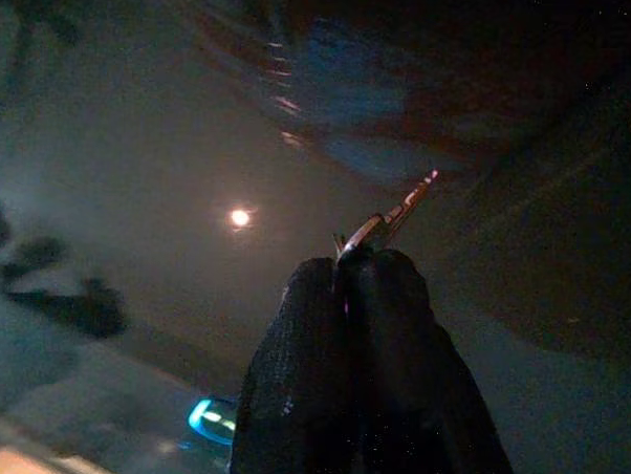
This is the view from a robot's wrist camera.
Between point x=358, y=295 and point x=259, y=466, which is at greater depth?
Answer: Point x=358, y=295 is the more distant one.
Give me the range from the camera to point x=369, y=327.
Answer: The camera is 73 millimetres from point x=369, y=327.
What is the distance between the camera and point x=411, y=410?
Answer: I'd estimate 61 millimetres.
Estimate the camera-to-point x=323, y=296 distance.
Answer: Maybe 76 millimetres.
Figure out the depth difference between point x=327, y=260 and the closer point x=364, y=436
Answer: Roughly 27 millimetres farther from the camera.
